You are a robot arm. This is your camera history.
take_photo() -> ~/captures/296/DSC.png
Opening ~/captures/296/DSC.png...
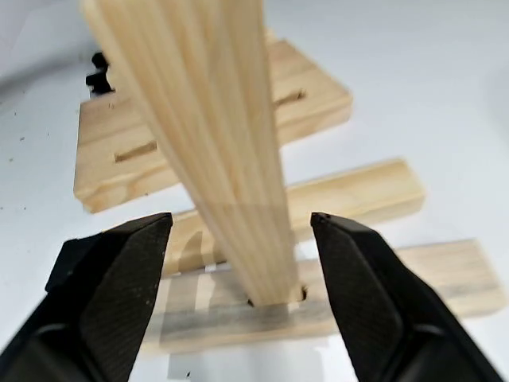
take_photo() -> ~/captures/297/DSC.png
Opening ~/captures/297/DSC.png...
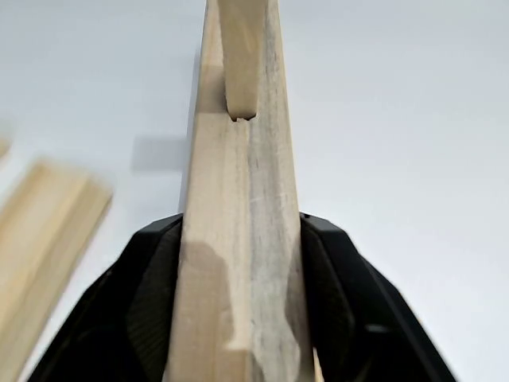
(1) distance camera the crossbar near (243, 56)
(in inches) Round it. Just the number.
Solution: 3
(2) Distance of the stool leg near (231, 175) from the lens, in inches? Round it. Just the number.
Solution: 4
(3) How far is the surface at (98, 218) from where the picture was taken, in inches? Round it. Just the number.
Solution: 5
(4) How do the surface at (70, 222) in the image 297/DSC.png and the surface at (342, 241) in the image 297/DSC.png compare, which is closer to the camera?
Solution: surface at (342, 241) in the image 297/DSC.png
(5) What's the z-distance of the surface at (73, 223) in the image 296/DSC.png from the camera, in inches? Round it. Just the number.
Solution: 8
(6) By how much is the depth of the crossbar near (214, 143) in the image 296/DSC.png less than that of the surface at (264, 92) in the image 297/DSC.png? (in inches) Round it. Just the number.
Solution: 2
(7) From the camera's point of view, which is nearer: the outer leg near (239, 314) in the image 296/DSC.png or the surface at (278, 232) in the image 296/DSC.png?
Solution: surface at (278, 232) in the image 296/DSC.png
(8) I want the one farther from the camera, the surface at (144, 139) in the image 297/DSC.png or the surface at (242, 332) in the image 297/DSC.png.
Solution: surface at (144, 139) in the image 297/DSC.png
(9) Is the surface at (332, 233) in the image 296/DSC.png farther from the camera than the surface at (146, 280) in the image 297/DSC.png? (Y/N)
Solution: Y
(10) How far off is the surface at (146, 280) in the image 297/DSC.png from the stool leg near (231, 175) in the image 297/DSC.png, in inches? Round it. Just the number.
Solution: 2
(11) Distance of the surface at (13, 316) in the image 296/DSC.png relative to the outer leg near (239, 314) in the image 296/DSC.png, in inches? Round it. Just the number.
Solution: 6
